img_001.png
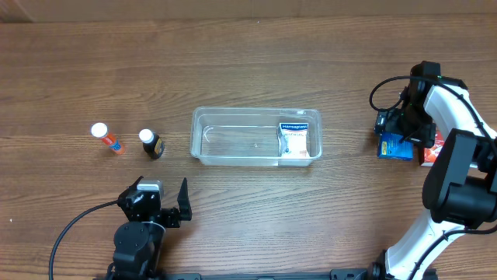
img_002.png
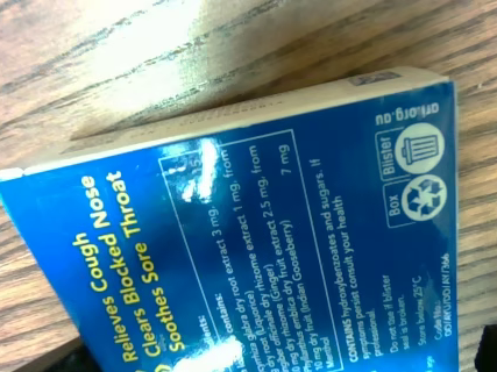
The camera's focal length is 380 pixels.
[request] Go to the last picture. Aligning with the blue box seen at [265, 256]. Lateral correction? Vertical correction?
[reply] Adjust 5 millimetres to the left and 34 millimetres up.
